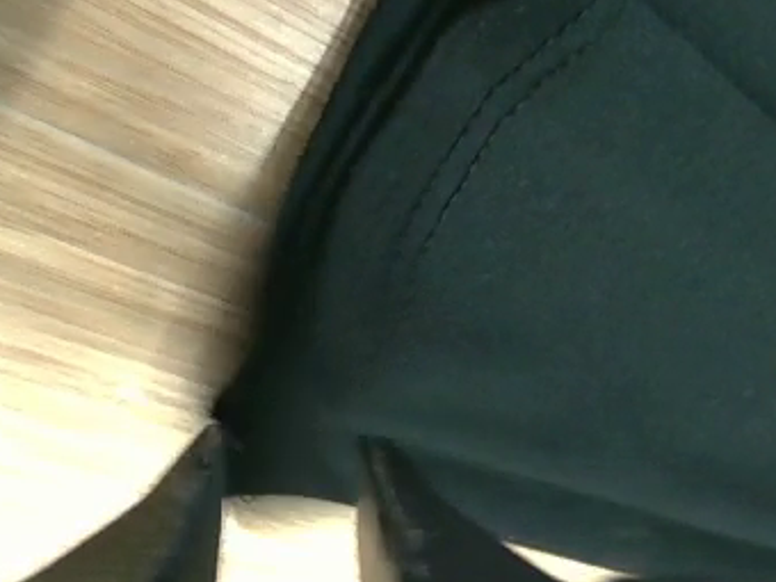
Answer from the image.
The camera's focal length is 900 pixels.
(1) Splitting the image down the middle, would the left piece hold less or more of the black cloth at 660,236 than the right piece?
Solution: Less.
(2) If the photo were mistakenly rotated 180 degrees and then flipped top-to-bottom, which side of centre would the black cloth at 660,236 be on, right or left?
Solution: Left.
